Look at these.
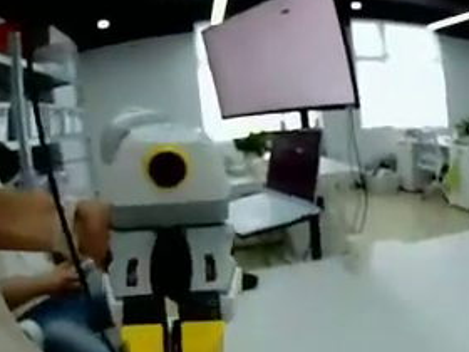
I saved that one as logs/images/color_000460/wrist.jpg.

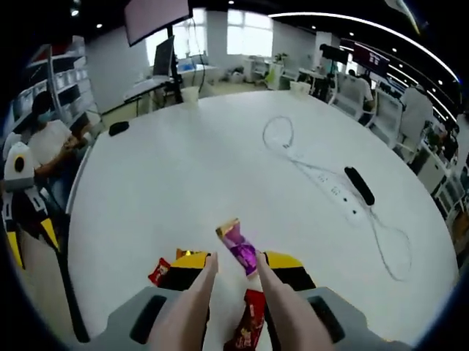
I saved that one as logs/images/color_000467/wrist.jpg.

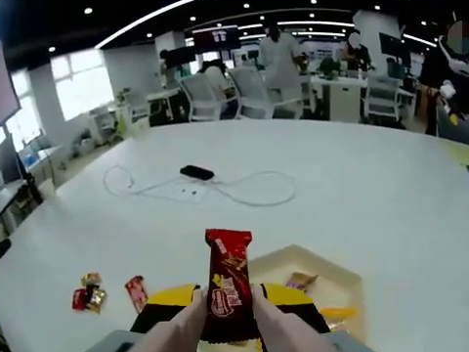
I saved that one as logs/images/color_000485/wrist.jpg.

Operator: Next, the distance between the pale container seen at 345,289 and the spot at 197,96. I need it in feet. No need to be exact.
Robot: 7 ft
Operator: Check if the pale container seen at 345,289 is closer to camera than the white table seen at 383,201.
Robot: yes
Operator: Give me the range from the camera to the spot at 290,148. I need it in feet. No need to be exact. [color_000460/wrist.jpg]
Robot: 4 ft
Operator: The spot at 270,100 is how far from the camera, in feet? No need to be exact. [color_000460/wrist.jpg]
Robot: 4 ft
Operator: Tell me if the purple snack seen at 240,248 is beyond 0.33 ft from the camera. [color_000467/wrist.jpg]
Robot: yes
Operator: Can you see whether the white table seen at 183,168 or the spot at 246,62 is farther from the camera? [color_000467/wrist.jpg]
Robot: the spot at 246,62
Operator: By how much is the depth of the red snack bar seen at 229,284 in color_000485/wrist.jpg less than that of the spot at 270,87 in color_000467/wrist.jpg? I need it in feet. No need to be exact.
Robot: 11 ft
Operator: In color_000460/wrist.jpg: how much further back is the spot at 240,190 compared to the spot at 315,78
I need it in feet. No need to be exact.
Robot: 5 ft
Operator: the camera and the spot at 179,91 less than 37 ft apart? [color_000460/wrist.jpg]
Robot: yes
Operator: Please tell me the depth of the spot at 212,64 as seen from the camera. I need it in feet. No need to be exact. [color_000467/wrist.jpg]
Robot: 12 ft
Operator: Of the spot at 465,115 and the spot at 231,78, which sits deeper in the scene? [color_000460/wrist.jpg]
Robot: the spot at 465,115
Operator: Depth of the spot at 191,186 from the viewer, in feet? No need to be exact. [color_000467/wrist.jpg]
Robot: 1 ft
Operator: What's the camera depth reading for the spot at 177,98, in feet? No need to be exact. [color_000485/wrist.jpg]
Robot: 12 ft
